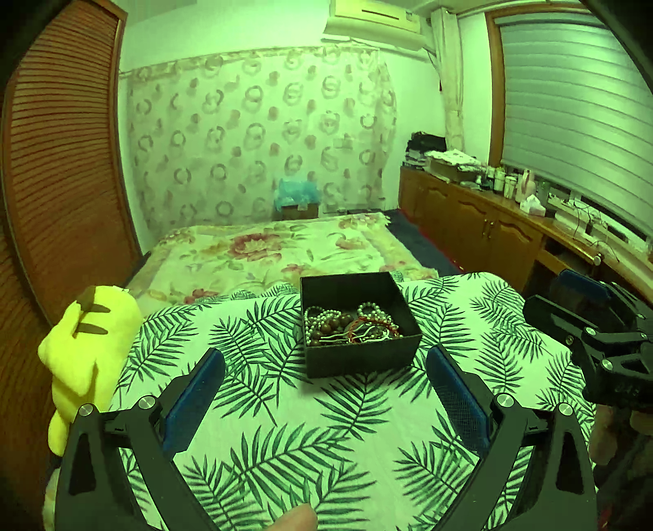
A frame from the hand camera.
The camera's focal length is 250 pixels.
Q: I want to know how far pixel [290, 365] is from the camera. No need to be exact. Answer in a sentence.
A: From the lens, pixel [290, 365] is about 1 foot away.
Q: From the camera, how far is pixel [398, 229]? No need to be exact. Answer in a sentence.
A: The picture puts pixel [398, 229] at a depth of 4 feet.
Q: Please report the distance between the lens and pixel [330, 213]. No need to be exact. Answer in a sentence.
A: The picture puts pixel [330, 213] at a depth of 7 feet.
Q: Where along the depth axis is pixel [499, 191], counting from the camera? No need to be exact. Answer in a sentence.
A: Pixel [499, 191] has a depth from the camera of 5 feet.
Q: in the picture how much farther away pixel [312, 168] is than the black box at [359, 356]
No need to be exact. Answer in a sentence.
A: From the viewpoint, pixel [312, 168] is farther than the black box at [359, 356] by approximately 6 feet.
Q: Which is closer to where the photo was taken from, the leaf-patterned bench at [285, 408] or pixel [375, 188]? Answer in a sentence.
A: Of the leaf-patterned bench at [285, 408] and pixel [375, 188], nearest the camera position is the leaf-patterned bench at [285, 408].
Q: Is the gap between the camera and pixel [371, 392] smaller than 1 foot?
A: Yes.
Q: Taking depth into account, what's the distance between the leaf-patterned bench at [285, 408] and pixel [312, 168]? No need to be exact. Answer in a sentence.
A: Going straight from the leaf-patterned bench at [285, 408] to pixel [312, 168] covers 7 feet.
